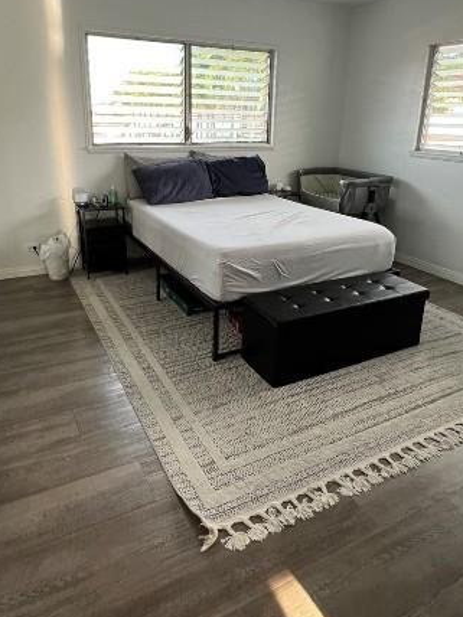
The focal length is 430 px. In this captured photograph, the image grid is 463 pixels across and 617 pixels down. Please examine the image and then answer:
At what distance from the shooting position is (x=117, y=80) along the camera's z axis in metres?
3.66

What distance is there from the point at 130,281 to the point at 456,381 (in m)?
2.57

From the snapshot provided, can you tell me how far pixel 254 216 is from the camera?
128 inches

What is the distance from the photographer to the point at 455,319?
129 inches

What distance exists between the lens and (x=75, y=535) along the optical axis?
1623 mm

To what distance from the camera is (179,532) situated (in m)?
1.65

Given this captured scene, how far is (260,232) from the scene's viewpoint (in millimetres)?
2794

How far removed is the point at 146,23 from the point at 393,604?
4.20 metres

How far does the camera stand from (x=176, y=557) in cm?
157

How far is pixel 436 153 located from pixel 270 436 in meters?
3.20

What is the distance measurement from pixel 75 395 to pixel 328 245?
5.58 ft

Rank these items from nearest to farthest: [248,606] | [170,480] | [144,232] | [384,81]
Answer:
[248,606]
[170,480]
[144,232]
[384,81]

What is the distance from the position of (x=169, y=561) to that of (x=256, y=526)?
1.06ft

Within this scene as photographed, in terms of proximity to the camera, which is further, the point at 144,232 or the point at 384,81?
the point at 384,81

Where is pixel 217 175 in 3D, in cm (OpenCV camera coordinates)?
(-14, -128, 395)

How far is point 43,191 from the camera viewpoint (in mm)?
3733

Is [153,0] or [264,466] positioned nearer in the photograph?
[264,466]

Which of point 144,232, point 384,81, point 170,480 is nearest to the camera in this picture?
point 170,480

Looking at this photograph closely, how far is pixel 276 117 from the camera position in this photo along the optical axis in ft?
14.7

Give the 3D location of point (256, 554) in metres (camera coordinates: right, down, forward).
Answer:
(0.08, 0.82, 1.59)

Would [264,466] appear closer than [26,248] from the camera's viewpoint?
Yes

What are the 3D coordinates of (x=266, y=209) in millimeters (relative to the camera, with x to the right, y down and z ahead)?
(280, -836, 3488)

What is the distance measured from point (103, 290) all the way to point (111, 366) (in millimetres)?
1191
